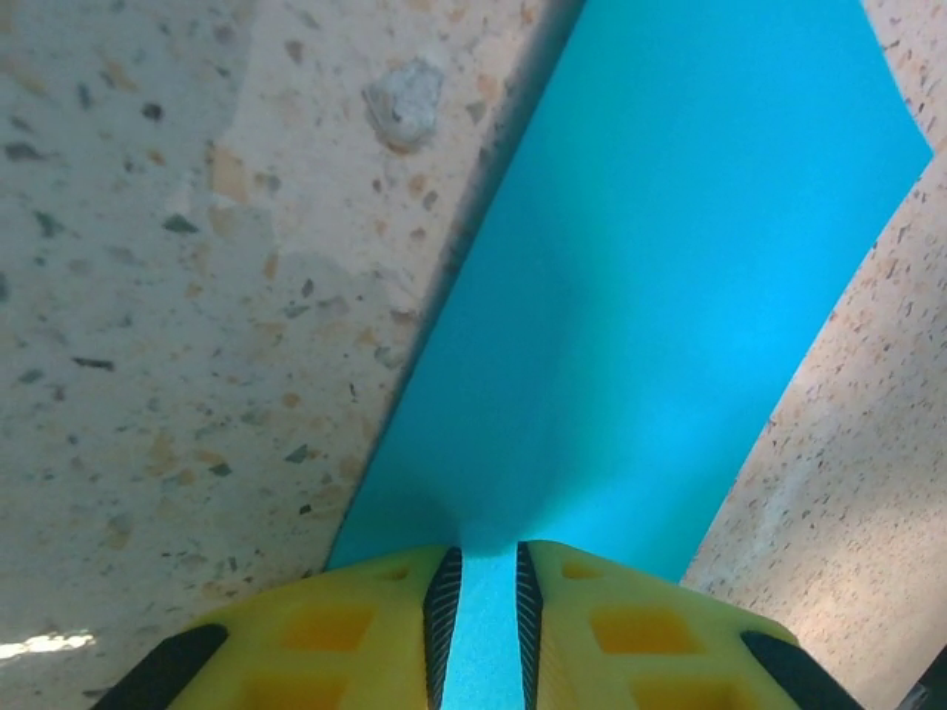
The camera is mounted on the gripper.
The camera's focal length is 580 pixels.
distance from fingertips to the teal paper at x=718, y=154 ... 73 millimetres.
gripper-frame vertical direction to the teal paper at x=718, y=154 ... Up.
